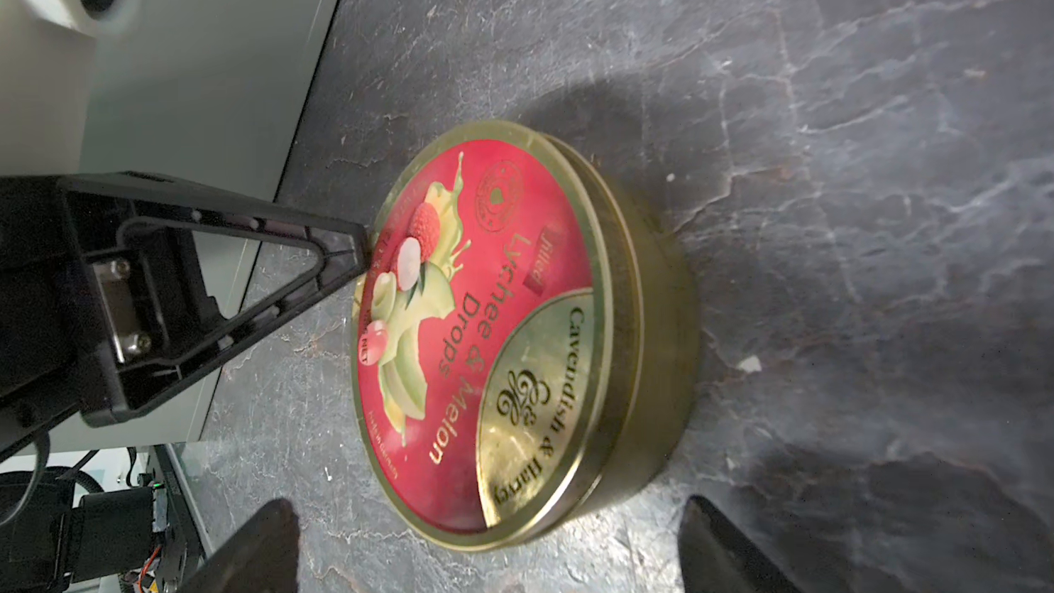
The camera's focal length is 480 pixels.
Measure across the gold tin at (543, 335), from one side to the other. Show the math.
True size ≈ 9.7 cm
Opposite edges: (357, 335), (698, 335)
Size in pixels = 698 - 357 = 341 px
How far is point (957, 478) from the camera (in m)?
0.080
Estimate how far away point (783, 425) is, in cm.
9.9
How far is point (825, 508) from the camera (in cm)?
9.2
